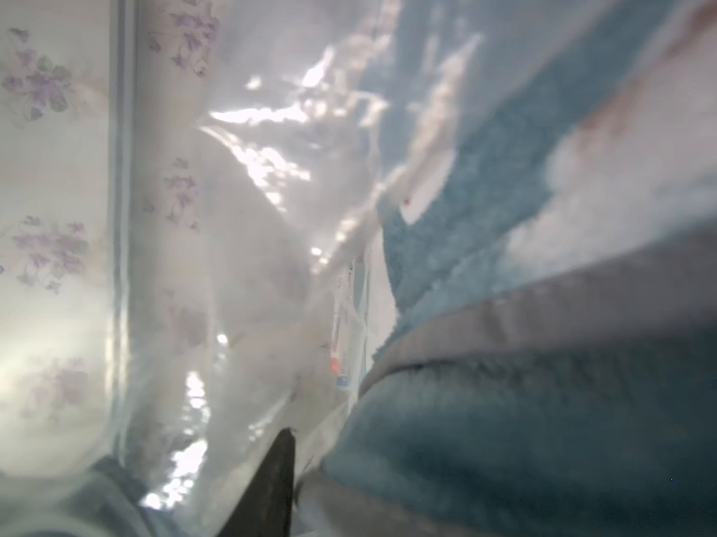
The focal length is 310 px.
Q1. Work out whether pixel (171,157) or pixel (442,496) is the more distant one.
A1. pixel (171,157)

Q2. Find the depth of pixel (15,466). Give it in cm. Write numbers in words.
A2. forty-eight centimetres

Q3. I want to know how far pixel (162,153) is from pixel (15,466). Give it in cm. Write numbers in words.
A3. fifty-five centimetres

